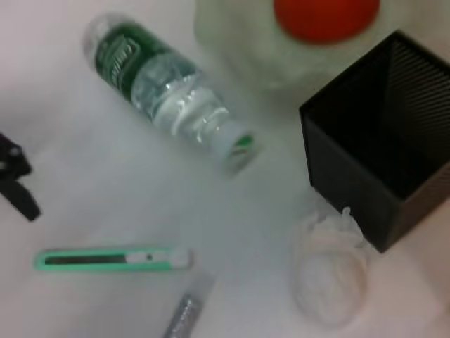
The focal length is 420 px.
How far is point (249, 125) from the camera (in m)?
0.356
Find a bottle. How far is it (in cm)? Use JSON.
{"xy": [165, 98], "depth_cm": 32.9}
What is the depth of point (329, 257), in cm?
29.5
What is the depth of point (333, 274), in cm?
29.0
